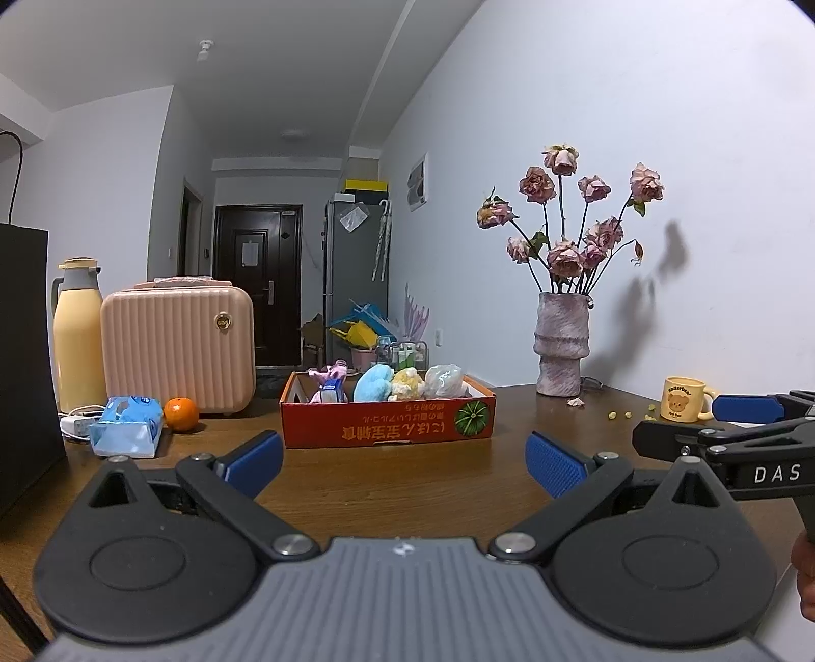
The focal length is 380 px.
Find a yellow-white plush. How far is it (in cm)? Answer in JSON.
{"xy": [406, 382], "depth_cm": 59.8}
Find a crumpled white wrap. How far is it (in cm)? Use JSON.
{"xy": [444, 380], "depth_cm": 61.6}
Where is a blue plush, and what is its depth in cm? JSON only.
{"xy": [373, 382], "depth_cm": 60.9}
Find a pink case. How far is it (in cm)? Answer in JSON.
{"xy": [178, 347], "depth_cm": 59.0}
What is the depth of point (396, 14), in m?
1.684
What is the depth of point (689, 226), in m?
0.650
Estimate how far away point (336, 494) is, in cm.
40.5
